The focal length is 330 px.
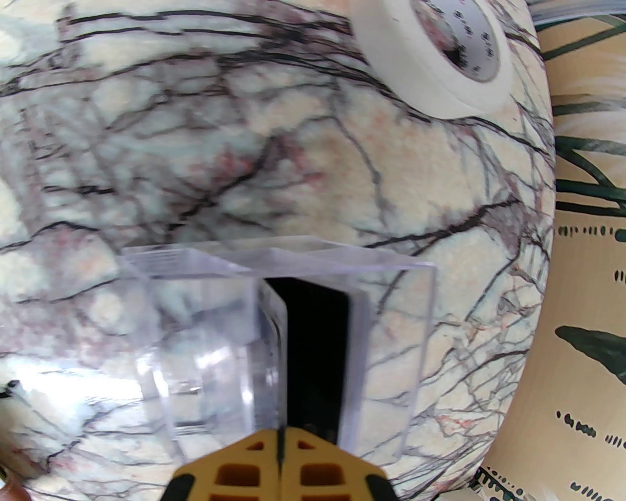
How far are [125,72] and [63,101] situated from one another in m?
0.03

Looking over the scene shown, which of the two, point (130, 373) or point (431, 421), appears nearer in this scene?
point (130, 373)

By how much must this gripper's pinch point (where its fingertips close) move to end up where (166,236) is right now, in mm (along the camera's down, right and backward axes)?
(-57, -54, -51)

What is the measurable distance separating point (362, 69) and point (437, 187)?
0.278 ft

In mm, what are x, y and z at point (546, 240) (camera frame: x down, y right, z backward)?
(-13, 266, -245)

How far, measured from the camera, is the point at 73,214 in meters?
0.12

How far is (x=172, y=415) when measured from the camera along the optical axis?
15.6 centimetres

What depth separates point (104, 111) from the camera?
0.396 feet

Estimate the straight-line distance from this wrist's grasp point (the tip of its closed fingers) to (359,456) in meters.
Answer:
0.17

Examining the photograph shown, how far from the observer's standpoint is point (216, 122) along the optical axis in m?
0.14

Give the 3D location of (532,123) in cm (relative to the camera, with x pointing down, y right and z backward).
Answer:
(-12.2, 23.5, -21.6)

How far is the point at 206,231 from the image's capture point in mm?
146

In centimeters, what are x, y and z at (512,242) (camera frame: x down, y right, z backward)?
(-0.9, 19.2, -22.2)

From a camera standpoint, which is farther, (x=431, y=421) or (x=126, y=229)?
(x=431, y=421)

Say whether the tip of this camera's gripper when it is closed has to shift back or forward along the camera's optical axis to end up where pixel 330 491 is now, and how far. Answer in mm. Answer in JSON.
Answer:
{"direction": "back", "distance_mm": 36}

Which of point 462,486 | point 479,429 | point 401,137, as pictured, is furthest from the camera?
point 462,486

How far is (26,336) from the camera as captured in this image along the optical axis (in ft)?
0.41

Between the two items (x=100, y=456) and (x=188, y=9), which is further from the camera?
(x=100, y=456)

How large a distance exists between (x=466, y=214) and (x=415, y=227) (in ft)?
0.17

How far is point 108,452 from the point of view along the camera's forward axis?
5.77 inches

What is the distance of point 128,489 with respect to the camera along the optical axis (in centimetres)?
15.4

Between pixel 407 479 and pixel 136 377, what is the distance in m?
0.27

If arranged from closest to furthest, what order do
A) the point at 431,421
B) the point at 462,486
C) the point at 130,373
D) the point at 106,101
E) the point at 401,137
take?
the point at 106,101 → the point at 130,373 → the point at 401,137 → the point at 431,421 → the point at 462,486

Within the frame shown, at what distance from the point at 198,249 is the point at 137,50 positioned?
0.10 metres

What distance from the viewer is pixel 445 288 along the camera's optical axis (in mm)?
200

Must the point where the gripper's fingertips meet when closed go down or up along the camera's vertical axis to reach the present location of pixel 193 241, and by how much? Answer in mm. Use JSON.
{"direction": "up", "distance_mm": 54}

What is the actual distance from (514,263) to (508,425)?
29.3cm
